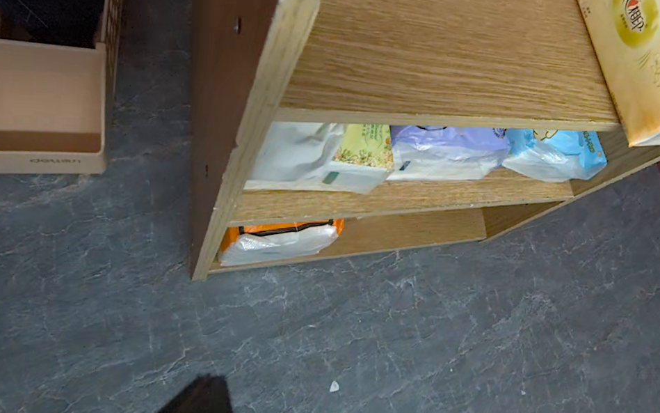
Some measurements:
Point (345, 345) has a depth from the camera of 49.2 cm.
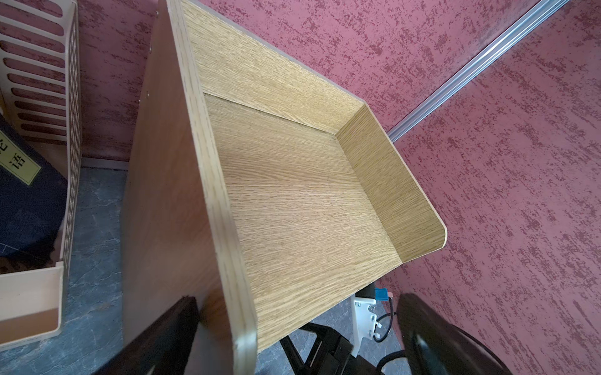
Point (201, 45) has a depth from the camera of 20.5 cm.
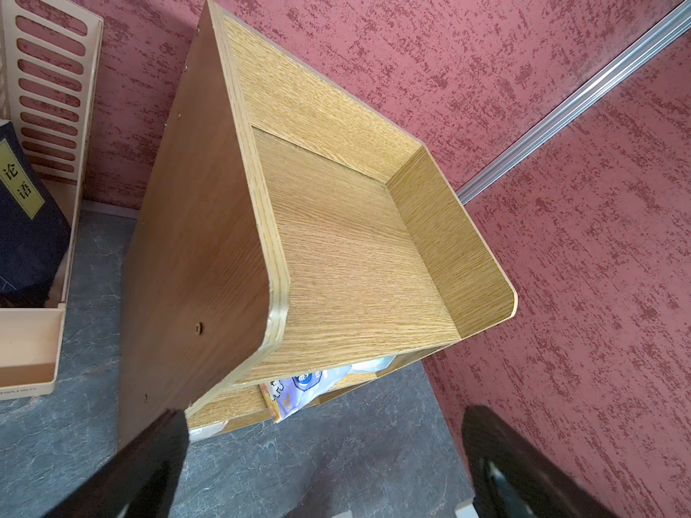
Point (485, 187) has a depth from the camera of 83.1 cm.
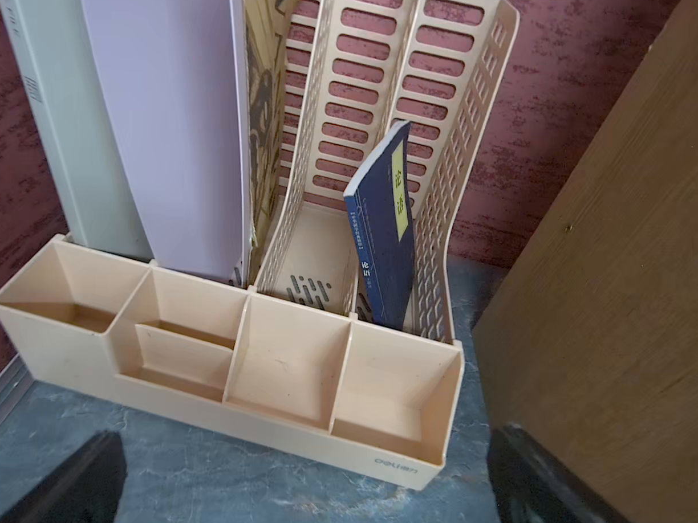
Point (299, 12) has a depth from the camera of 39.0 cm.
